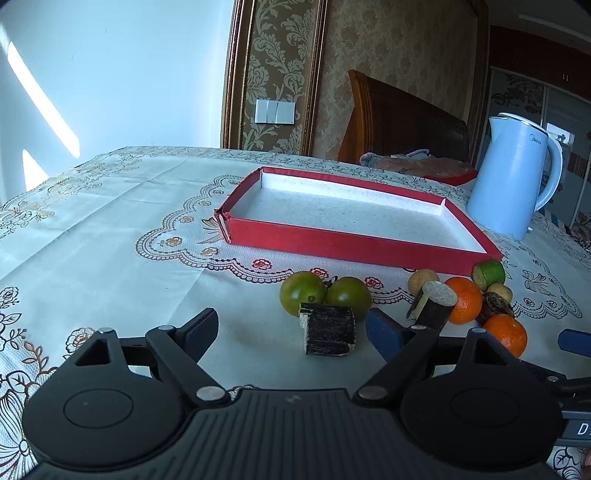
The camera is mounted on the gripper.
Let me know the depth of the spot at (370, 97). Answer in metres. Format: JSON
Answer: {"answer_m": 1.179}
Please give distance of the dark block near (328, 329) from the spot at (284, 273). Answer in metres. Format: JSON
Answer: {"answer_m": 0.097}
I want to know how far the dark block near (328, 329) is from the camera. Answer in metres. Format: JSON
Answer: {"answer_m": 0.158}
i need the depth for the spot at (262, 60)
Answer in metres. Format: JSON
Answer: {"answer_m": 0.830}
